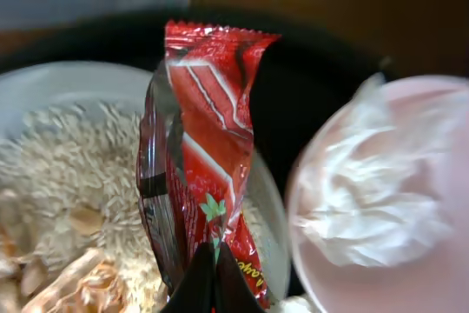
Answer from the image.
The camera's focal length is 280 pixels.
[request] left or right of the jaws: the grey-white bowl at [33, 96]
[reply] To grasp the grey-white bowl at [33, 96], the jaws have to slide left.
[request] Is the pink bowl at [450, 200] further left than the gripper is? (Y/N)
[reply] N
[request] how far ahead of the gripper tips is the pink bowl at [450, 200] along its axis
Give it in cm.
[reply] The forward distance from the fingertips along the tool axis to the pink bowl at [450, 200] is 4.7 centimeters.
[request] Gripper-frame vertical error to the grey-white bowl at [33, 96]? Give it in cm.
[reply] The TCP, moving up or down in gripper coordinates to center on the grey-white bowl at [33, 96], needs to go 4.1 centimeters up.
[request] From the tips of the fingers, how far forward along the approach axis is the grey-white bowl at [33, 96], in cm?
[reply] The forward offset of the grey-white bowl at [33, 96] from the gripper's fingertips along the gripper's axis is 5.7 centimeters.
